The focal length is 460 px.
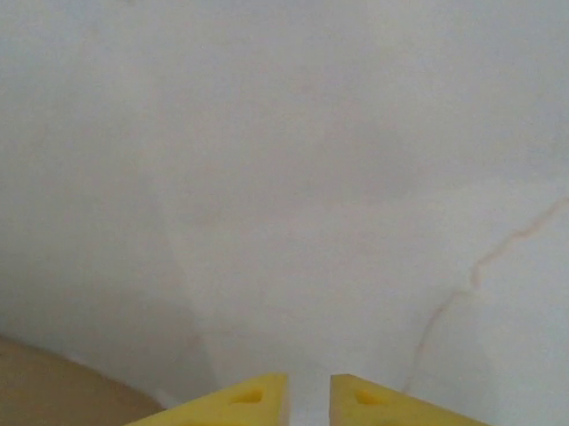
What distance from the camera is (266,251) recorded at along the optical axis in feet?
0.743

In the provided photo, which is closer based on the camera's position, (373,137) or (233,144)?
(373,137)

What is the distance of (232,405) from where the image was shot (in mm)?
74

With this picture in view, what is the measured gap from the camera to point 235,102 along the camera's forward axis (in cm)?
25.1

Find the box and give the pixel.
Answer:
(4, 417)

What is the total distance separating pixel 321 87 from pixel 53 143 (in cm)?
16.9

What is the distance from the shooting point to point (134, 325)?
24.1 centimetres

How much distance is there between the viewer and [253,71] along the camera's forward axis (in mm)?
251

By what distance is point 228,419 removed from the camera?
2.77 inches

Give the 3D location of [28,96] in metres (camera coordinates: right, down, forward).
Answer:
(-0.164, -0.074, 0.300)

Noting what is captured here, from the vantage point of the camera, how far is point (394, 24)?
0.757ft

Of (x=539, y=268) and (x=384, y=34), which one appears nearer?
(x=539, y=268)

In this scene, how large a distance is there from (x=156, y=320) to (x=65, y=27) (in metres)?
0.202

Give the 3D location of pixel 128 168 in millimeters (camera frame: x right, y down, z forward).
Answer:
(-89, -25, 264)

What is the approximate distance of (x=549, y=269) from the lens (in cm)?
18.4

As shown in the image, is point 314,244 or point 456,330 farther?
point 314,244

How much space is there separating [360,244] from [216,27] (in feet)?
0.494

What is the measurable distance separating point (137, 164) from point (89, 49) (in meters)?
0.089
